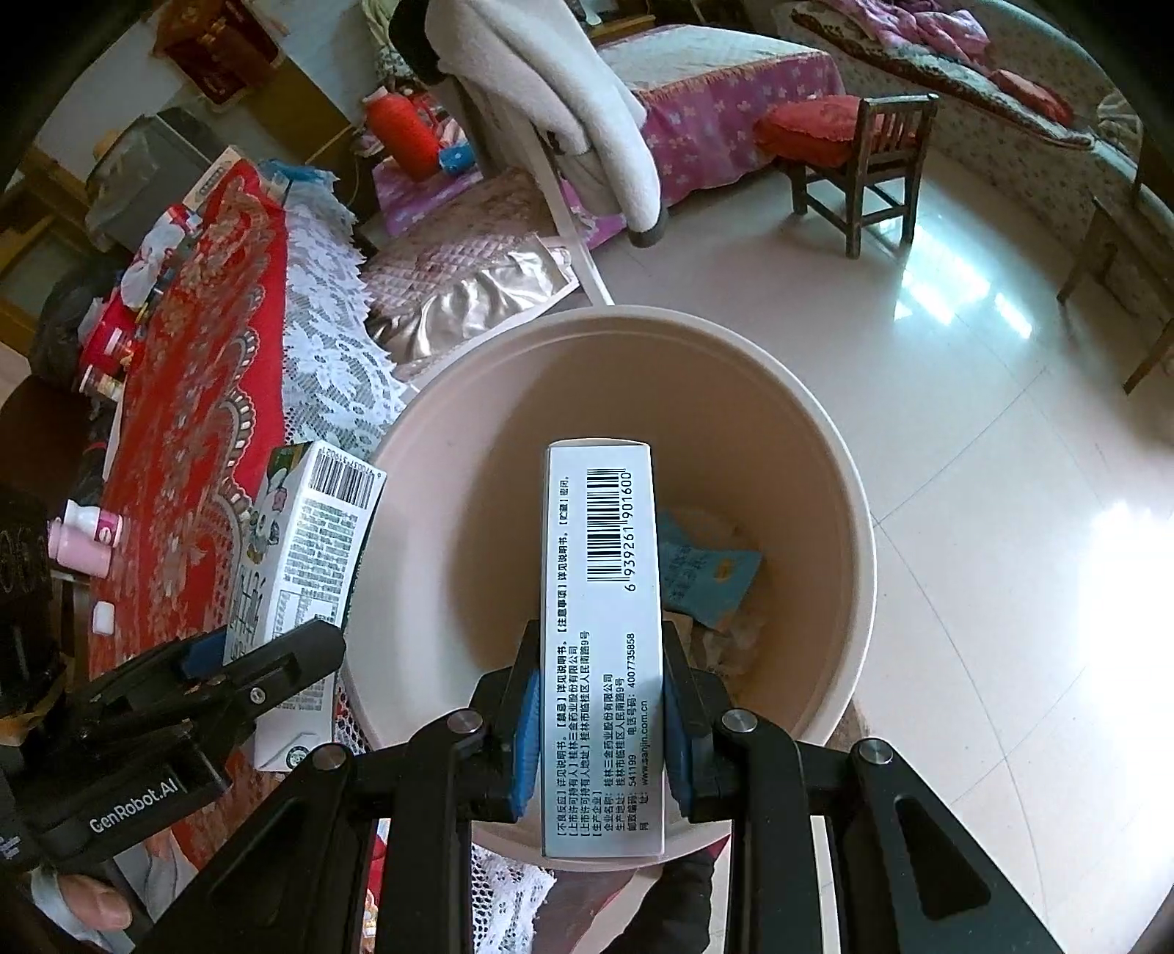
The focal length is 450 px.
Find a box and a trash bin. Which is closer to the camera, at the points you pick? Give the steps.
Box: pixel (601, 581), depth ≈ 10.3 cm
Trash bin: pixel (743, 445), depth ≈ 23.3 cm
Depths: 10.3 < 23.3
Closer: box
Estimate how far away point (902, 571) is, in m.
0.716
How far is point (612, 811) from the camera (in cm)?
8.4
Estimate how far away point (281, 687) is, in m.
0.109
